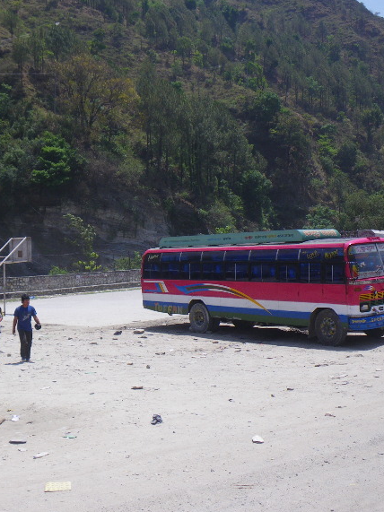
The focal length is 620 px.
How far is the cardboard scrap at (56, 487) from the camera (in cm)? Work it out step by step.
Opposite edges: (44, 487), (71, 486)
Actual span ~ 30.2 cm
Span in the image = sqrt((71 - 44)**2 + (487 - 486)**2) = 27 px
Distance from the camera = focal length * actual span / span in the image = 620 * 30.2 / 27 = 693.5 cm
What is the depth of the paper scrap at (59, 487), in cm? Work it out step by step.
Opposite edges: (44, 487), (71, 486)
Actual span ~ 30.4 cm
Span in the image = sqrt((71 - 44)**2 + (487 - 486)**2) = 27 px
Distance from the camera = focal length * actual span / span in the image = 620 * 30.4 / 27 = 698.1 cm
